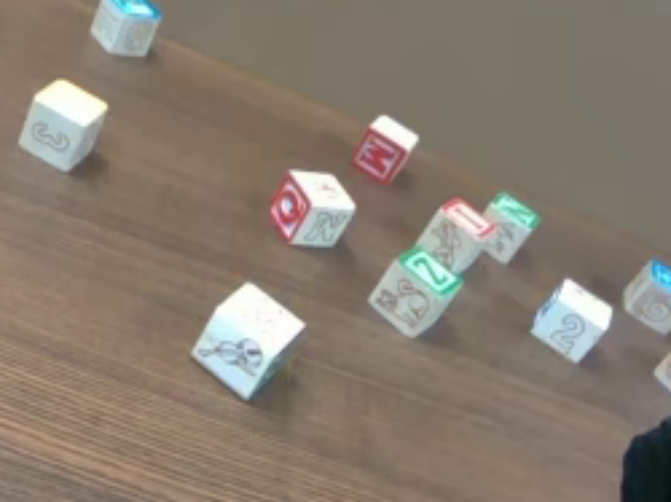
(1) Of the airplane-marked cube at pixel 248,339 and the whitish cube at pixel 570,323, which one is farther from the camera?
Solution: The whitish cube.
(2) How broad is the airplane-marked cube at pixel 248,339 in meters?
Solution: 0.033 metres.
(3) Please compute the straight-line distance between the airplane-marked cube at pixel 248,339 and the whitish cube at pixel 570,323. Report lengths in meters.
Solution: 0.227 metres.
